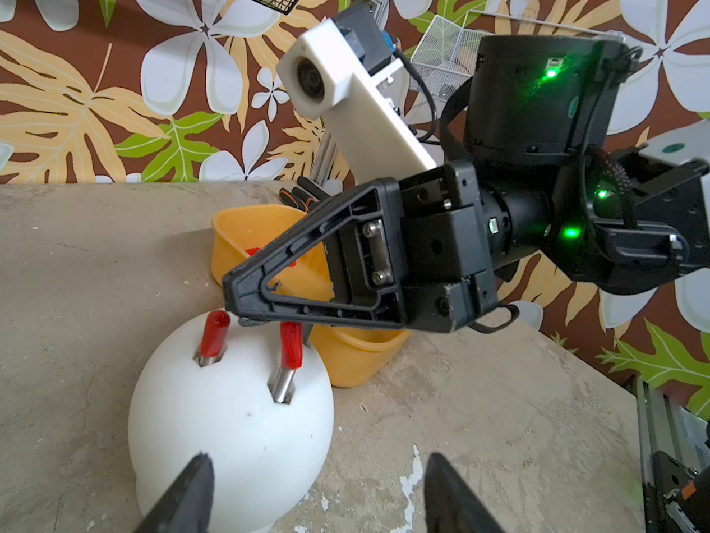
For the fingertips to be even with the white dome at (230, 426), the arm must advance 6.1 centimetres.
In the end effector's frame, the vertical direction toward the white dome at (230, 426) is down.
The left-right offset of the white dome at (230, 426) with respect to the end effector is 4.3 centimetres left.
